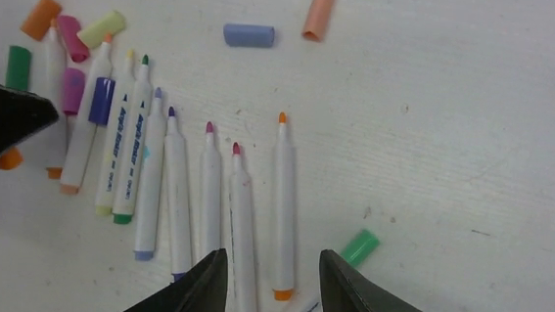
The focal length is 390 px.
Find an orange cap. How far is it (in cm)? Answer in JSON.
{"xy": [47, 9], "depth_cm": 26.5}
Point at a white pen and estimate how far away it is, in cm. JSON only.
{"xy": [147, 211], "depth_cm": 24.4}
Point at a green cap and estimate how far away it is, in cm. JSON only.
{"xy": [19, 61], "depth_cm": 26.8}
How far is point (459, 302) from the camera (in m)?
0.216
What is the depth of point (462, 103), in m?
0.220
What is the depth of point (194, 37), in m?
0.251
